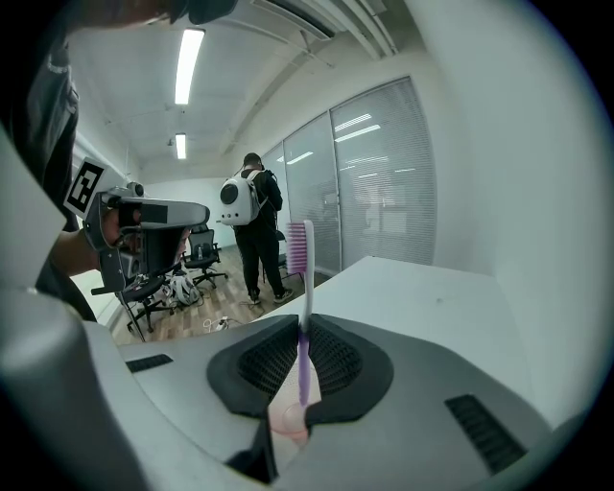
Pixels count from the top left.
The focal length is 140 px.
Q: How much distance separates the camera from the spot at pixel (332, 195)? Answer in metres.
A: 1.85m
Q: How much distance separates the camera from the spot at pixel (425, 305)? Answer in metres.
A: 0.31m
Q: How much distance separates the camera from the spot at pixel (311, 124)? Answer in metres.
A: 1.77m
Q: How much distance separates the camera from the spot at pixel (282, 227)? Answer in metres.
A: 2.94m
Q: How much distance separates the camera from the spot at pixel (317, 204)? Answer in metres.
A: 2.10m
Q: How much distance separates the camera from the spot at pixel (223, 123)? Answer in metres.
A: 2.68m
